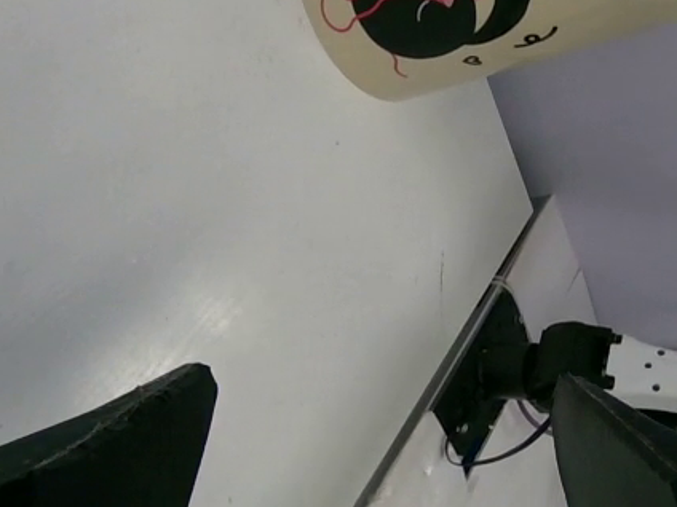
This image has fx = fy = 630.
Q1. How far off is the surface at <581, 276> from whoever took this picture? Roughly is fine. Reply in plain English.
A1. The surface at <581, 276> is at a depth of 35 in.

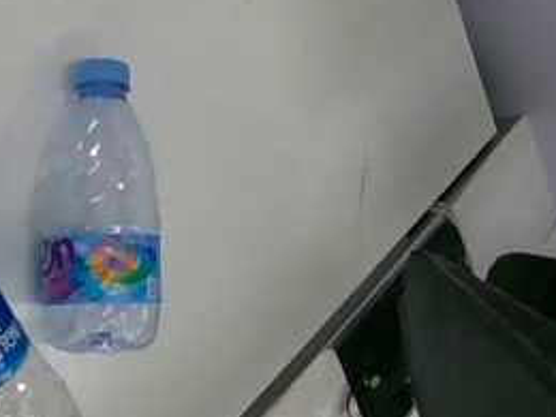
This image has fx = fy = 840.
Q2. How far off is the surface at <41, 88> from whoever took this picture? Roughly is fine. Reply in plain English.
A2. The surface at <41, 88> is at a depth of 18 in.

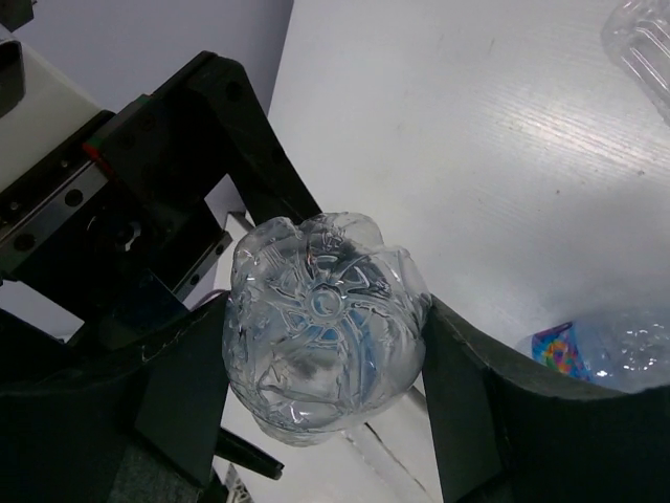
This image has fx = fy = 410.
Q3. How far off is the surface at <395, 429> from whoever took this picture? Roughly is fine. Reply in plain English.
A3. The surface at <395, 429> is at a depth of 21 in.

